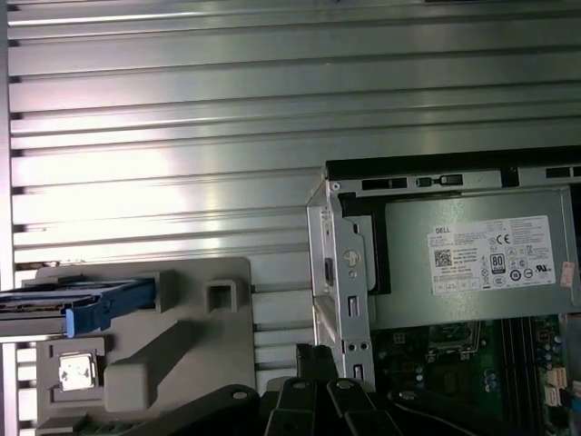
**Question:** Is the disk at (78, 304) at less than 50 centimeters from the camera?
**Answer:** Yes

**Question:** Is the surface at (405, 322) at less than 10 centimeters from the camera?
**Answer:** No

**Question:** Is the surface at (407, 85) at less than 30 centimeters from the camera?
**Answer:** No

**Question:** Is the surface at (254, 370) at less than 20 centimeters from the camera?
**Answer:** No

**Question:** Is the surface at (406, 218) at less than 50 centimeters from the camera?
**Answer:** Yes

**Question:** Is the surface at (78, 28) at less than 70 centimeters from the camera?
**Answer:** Yes

